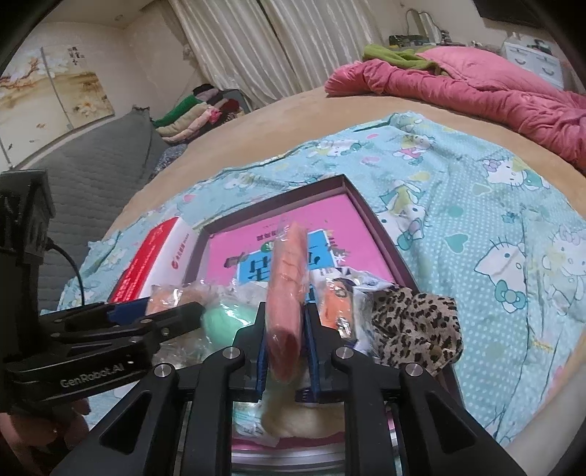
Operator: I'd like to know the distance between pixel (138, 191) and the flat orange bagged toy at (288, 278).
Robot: 140.7cm
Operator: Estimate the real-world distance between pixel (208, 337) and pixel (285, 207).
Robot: 22.9cm
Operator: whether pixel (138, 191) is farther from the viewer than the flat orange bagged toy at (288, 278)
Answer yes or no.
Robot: Yes
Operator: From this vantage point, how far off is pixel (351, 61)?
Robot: 200.8cm
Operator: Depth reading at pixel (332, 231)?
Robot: 26.5cm
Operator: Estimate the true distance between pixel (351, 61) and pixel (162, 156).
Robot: 248.5cm
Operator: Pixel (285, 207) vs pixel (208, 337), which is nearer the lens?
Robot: Pixel (208, 337)
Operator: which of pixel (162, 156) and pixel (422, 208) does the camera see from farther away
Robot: Pixel (162, 156)
